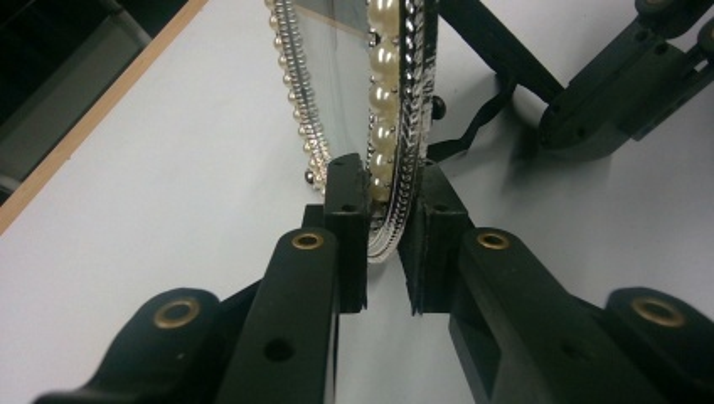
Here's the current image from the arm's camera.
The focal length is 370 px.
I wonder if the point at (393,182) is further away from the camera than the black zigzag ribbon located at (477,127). no
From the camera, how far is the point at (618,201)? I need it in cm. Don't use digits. thirteen centimetres
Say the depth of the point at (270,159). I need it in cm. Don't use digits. twenty-two centimetres
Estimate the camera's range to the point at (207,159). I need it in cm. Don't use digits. twenty-four centimetres
